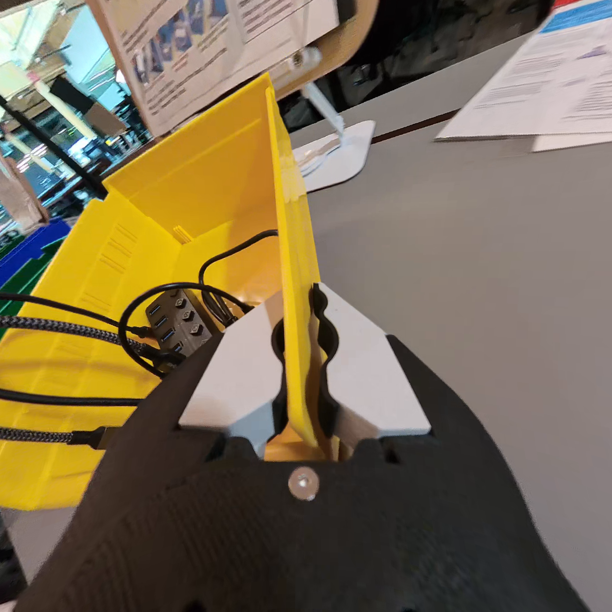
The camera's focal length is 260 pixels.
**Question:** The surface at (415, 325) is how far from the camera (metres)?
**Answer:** 0.192 m

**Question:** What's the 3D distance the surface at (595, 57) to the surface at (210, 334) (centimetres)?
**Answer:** 47.1 cm

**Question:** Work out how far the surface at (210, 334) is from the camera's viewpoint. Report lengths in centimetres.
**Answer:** 19.5 cm

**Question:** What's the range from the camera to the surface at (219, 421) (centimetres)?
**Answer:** 6.5 cm

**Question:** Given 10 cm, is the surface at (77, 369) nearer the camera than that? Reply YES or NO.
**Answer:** NO

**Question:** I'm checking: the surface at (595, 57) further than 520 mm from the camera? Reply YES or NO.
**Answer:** NO

